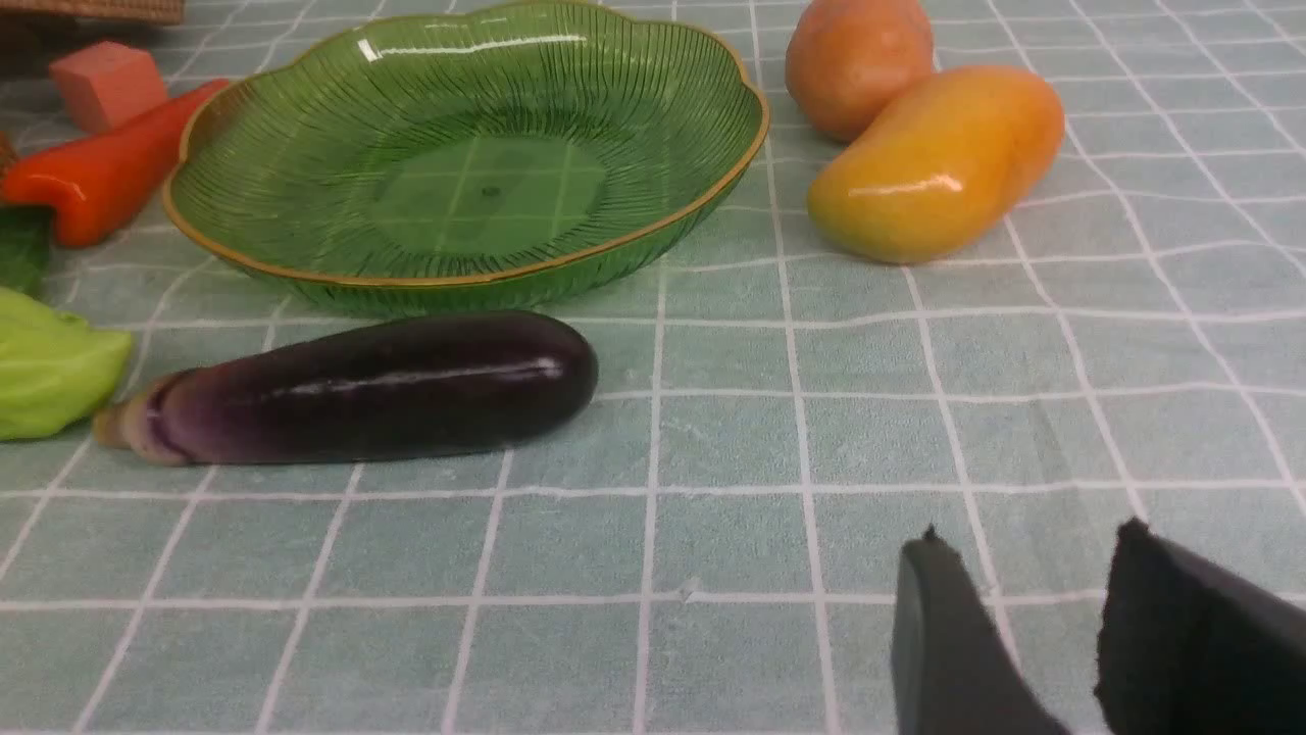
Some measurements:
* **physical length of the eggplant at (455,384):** 0.17 meters
